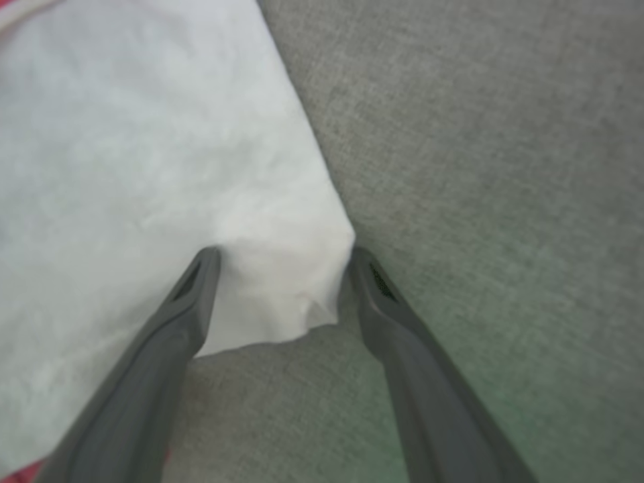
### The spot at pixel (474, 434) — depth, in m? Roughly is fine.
Approx. 0.06 m.

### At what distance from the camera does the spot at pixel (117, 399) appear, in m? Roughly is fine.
Approx. 0.06 m.

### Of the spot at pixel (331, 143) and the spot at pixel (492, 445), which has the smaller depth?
The spot at pixel (492, 445).

